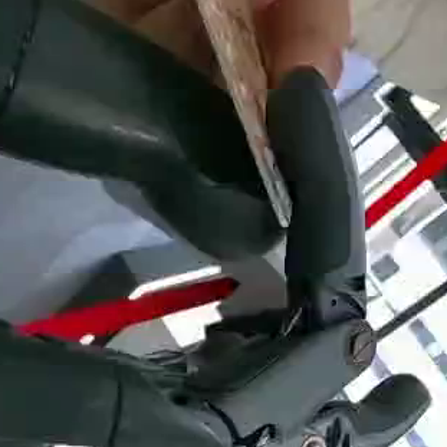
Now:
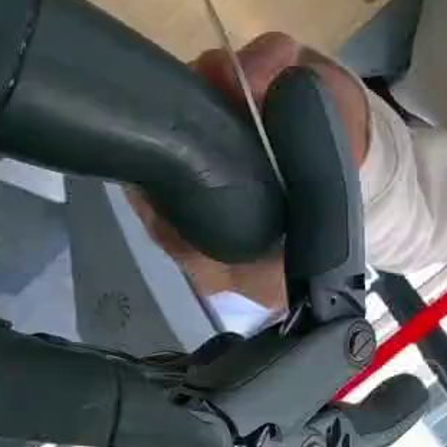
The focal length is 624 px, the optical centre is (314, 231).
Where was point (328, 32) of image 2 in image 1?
out of view
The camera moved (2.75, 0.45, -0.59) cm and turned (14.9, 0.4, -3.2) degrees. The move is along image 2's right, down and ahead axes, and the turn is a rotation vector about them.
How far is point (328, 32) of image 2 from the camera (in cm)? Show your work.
In image 1: out of view, so can't triangulate
Estimated depth ≈ 60.2 cm
